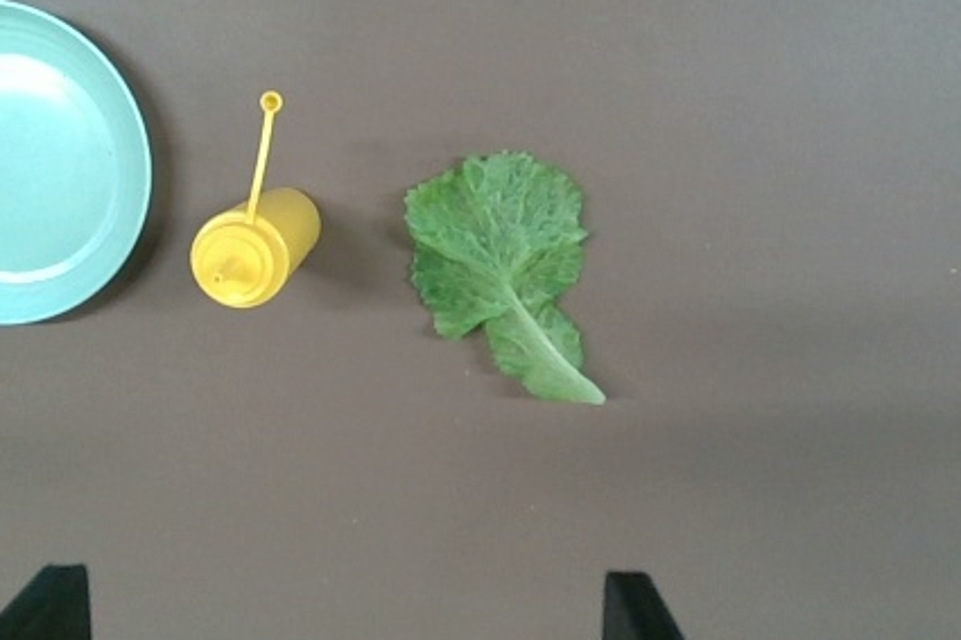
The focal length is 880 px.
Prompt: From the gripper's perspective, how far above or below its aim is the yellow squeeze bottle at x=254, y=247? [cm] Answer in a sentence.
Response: Nudge it 4.3 cm up.

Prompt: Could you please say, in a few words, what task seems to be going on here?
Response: Possibly picking up or arranging food items

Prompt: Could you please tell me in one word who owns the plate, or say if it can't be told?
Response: Unknown

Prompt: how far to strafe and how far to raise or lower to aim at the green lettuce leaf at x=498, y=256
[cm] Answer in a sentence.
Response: Move the gripper 6.7 cm right and 2.6 cm up.

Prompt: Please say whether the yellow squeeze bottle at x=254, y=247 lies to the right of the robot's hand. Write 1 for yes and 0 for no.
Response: 0

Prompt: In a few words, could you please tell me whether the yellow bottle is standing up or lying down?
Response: Standing upright

